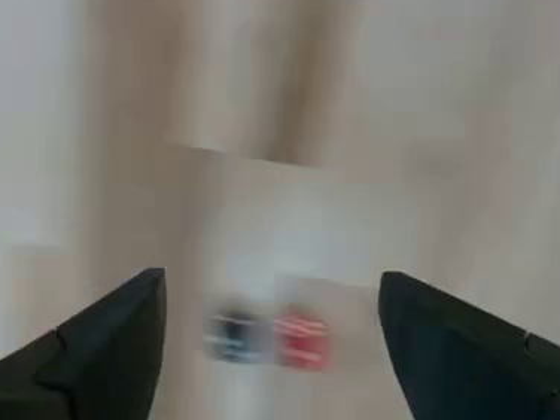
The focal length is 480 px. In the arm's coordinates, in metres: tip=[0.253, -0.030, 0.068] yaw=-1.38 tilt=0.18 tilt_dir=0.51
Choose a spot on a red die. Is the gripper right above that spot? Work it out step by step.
Red die: pixel (301, 343)
Where the gripper would land: (269, 239)
Gap right in the picture ≈ 0.012 m
Gap up in the picture ≈ -0.041 m
Picture right, in the arm's axes = (cos(yaw), sin(yaw)) = (cos(-1.38), sin(-1.38)) = (0.190, -0.982)
Picture up, in the arm's axes = (-sin(yaw), cos(yaw)) = (0.982, 0.190)
Move = gap right * picture right + gap up * picture up = 0.012 * (0.190, -0.982) + (-0.041) * (0.982, 0.190) = (-0.038, -0.020) m
New position = tip + move = (0.253, -0.030) + (-0.038, -0.020) = (0.215, -0.050) m
Distance to move = sqrt((-0.038)^2 + (-0.020)^2) = 0.043 m
Lined up (within 0.02 m)? 0.043 >= 0.02, so no
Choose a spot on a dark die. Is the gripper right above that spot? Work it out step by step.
Dark die: pixel (234, 335)
Where the gripper would land: (269, 239)
Gap right in the picture ≈ -0.013 m
Gap up in the picture ≈ -0.039 m
Picture right, in the arm's axes = (cos(yaw), sin(yaw)) = (cos(-1.38), sin(-1.38)) = (0.190, -0.982)
Picture up, in the arm's axes = (-sin(yaw), cos(yaw)) = (0.982, 0.190)
Move = gap right * picture right + gap up * picture up = -0.013 * (0.190, -0.982) + (-0.039) * (0.982, 0.190) = (-0.041, 0.005) m
New position = tip + move = (0.253, -0.030) + (-0.041, 0.005) = (0.212, -0.025) m
Distance to move = sqrt((-0.041)^2 + 0.005^2) = 0.041 m
Lined up (within 0.02 m)? 0.041 >= 0.02, so no
